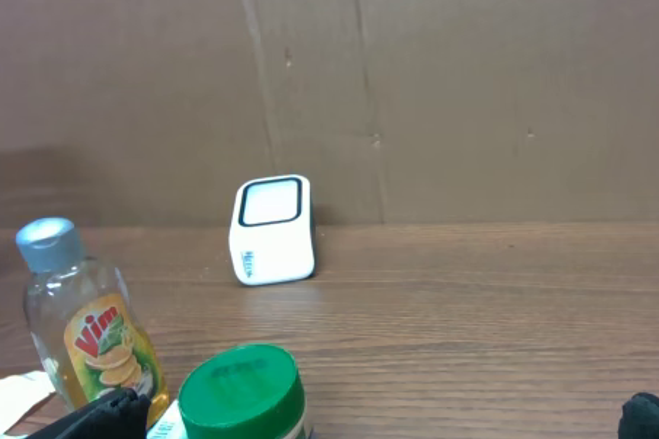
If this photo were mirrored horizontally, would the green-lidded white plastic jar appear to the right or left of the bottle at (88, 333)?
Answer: left
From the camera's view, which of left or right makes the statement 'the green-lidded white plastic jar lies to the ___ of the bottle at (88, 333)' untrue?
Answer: left
